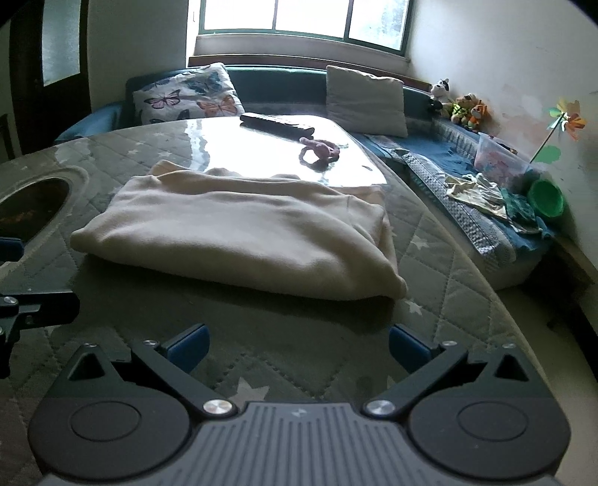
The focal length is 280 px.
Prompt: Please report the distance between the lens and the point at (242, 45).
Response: 185.6 cm.

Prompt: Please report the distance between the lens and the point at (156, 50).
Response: 130.3 cm.

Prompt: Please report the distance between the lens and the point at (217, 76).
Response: 134.9 cm.

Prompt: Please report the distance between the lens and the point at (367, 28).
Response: 197.6 cm.

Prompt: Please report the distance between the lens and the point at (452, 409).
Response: 5.0 cm.

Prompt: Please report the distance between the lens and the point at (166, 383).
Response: 6.4 cm.

